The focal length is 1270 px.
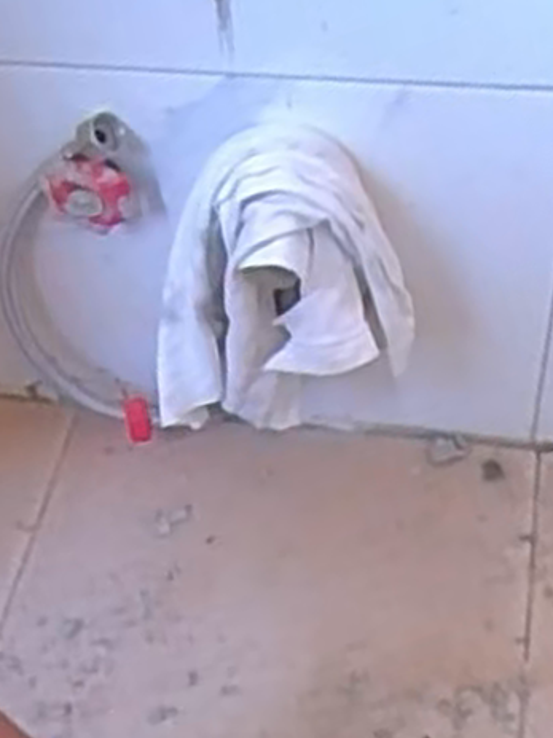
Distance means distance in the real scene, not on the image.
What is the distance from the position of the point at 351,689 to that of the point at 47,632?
0.601 feet

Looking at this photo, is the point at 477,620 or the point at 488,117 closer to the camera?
the point at 488,117

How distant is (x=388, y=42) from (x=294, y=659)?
1.167 ft

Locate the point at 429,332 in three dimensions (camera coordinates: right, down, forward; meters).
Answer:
(0.091, -0.022, 0.756)

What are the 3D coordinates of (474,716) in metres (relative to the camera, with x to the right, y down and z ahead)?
(0.110, 0.192, 0.719)

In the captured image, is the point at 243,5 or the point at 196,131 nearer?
the point at 243,5

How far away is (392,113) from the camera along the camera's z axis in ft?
2.075

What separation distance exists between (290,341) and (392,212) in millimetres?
91

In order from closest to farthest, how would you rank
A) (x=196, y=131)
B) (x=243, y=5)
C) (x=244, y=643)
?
(x=243, y=5), (x=196, y=131), (x=244, y=643)

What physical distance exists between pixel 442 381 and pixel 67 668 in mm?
282

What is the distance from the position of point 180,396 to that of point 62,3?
22.1 cm

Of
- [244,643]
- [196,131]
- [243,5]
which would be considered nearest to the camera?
[243,5]

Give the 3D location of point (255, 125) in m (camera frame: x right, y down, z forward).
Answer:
(-0.011, -0.127, 0.653)

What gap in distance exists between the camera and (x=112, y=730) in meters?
0.723

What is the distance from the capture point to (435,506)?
0.807 metres

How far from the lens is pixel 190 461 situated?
2.738ft

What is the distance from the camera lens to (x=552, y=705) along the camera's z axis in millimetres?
722

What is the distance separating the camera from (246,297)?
25.56 inches

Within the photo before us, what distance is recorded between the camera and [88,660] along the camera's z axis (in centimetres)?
75.0

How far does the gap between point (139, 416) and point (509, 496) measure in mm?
243

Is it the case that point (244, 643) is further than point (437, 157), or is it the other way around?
point (244, 643)

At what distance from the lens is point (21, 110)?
0.685 metres

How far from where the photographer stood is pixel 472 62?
60.1cm
